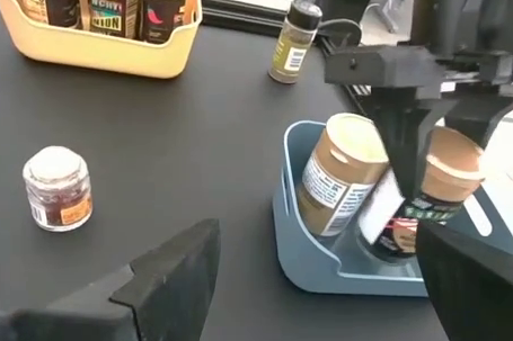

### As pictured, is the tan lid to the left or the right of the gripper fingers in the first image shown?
right

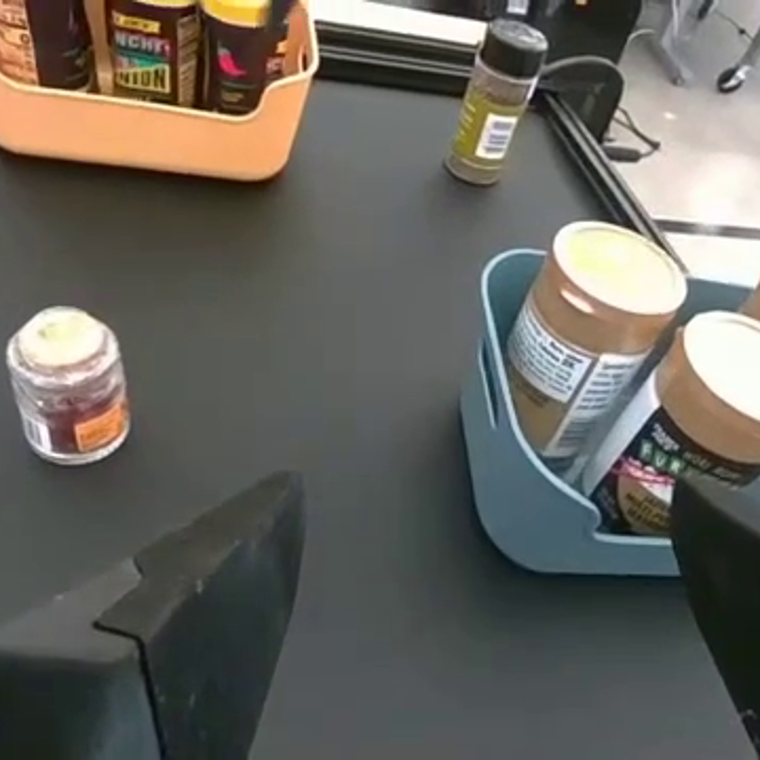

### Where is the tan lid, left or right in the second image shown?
right

